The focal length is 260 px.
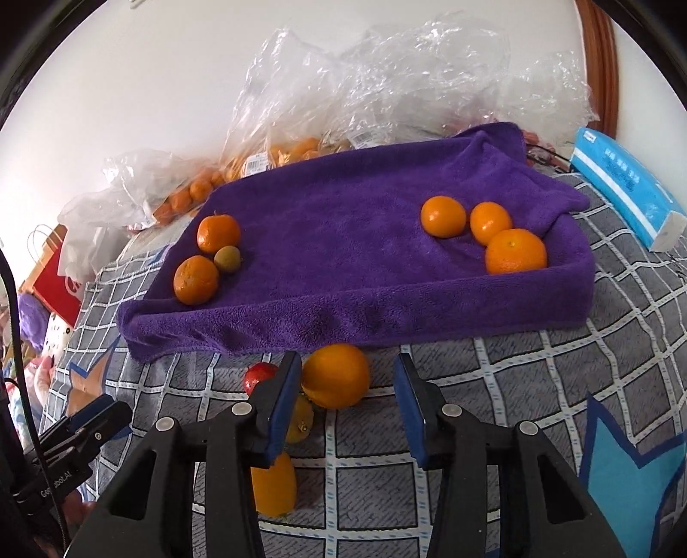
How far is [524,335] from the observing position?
4.96 inches

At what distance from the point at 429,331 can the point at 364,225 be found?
114 millimetres

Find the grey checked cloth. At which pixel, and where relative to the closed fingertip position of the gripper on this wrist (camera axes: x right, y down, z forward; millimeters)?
(494,386), offset (74, 12, -14)

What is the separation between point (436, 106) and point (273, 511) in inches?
14.77

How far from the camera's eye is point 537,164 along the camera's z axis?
0.231 m

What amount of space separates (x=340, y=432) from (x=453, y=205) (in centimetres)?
16.2

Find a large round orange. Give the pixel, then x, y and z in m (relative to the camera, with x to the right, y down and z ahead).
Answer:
[337, 375], at (-0.005, 0.036, 0.110)

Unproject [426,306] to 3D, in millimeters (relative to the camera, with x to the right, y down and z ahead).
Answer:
(38, 7, 125)

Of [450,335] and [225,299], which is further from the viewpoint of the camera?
[225,299]

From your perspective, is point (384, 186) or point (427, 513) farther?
point (384, 186)

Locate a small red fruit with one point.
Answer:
(257, 373)

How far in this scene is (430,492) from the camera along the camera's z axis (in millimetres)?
90

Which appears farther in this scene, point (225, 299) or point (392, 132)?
point (392, 132)

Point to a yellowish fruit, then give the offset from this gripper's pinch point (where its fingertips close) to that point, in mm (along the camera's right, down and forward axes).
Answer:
(300, 423), offset (-24, 25, -18)

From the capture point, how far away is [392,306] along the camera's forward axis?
0.127 metres

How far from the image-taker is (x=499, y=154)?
0.199 metres

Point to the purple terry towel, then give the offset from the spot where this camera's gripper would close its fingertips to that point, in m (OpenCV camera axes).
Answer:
(344, 257), offset (-0.004, -0.062, 0.066)

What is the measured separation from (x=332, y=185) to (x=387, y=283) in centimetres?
15.8

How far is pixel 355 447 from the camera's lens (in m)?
0.113

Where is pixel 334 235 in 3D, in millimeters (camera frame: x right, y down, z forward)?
(-12, -47, 214)

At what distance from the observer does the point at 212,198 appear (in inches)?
10.52

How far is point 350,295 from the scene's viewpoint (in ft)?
0.421
